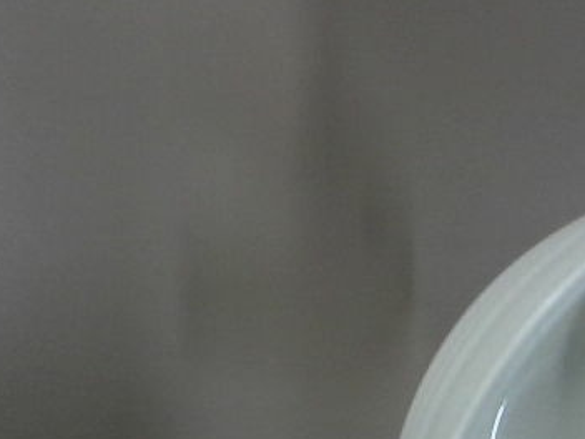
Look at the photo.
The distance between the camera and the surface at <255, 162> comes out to 21.3 centimetres.
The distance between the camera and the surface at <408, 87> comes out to 22.1 centimetres.
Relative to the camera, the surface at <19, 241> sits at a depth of 20.2 centimetres.
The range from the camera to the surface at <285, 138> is 21.4 centimetres.
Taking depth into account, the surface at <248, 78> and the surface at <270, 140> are 1.7 centimetres apart.
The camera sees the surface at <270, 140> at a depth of 21.3 centimetres.
